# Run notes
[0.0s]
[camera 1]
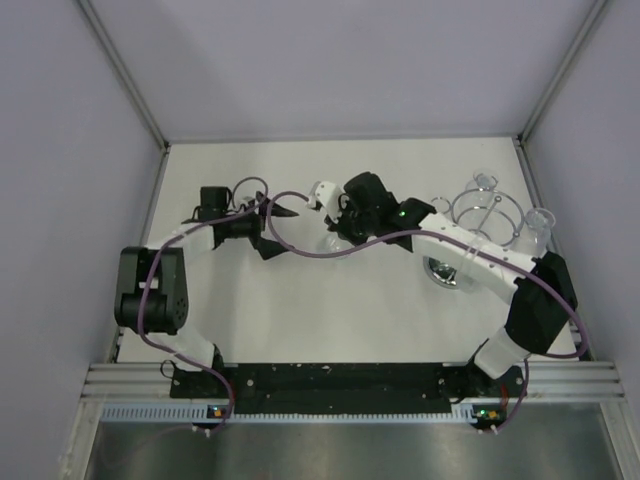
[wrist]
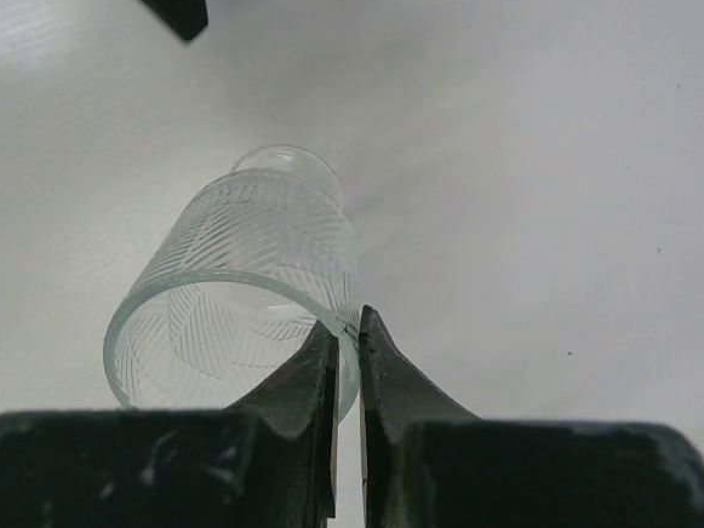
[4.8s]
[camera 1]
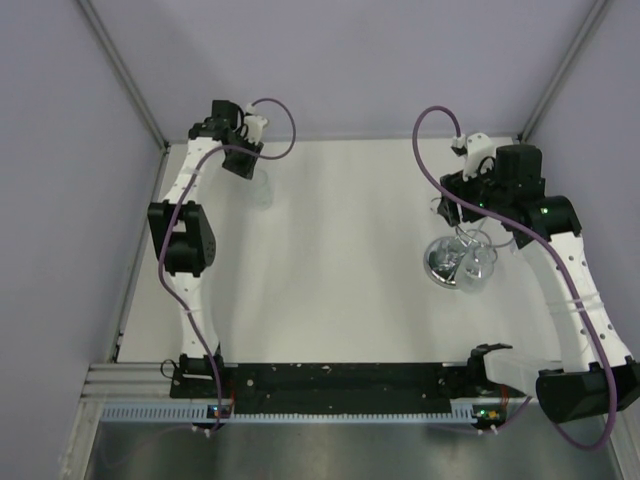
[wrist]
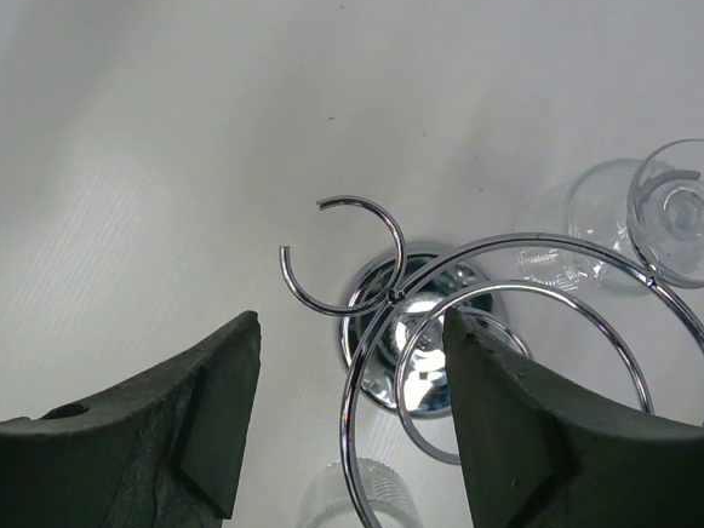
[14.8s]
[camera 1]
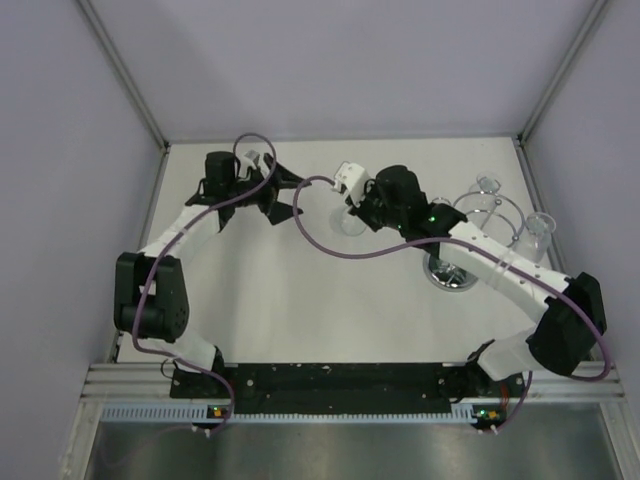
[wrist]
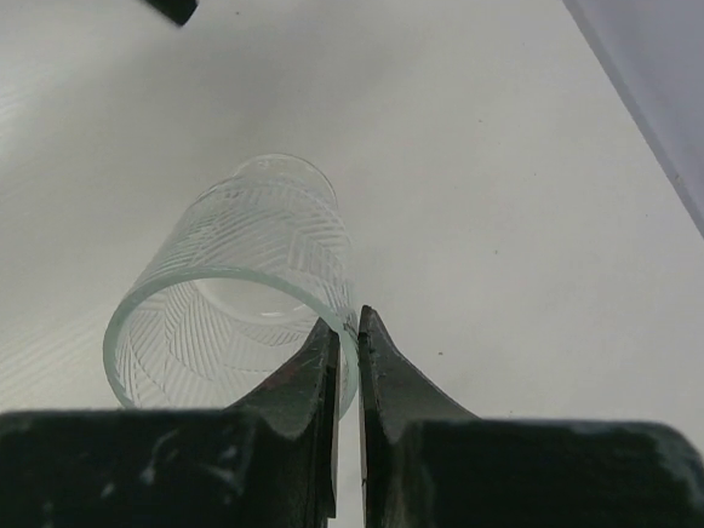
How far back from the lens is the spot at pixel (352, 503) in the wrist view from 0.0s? About 114 millimetres.
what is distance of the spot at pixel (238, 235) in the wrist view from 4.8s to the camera About 413 millimetres.
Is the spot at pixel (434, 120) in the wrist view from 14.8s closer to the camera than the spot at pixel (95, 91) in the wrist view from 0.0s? No.
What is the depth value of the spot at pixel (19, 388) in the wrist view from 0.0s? About 286 millimetres.
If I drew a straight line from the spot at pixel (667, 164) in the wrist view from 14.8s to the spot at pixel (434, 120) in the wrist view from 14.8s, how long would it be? About 272 millimetres.
